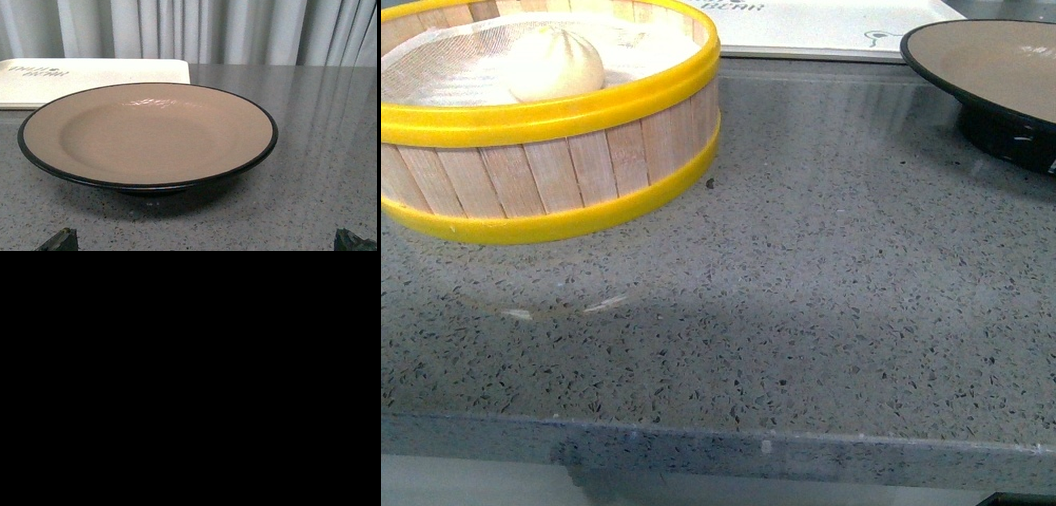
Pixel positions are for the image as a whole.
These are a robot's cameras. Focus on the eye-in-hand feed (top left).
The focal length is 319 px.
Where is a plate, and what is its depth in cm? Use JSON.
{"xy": [150, 131], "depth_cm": 33.2}
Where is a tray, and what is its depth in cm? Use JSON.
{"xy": [78, 84], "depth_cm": 54.7}
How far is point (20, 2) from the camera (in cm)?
65.6
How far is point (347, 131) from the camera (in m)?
0.39
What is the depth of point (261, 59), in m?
0.70
